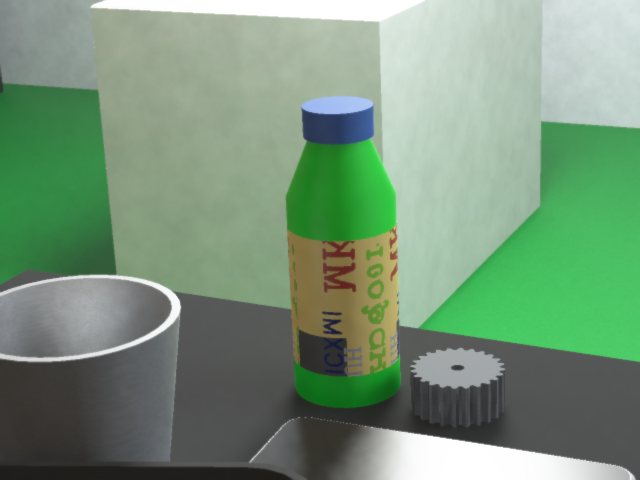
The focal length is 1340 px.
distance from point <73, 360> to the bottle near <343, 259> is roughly 0.15 metres
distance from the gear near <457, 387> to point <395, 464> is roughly 0.05 metres
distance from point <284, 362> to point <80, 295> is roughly 0.14 metres
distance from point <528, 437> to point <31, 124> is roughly 3.18 metres
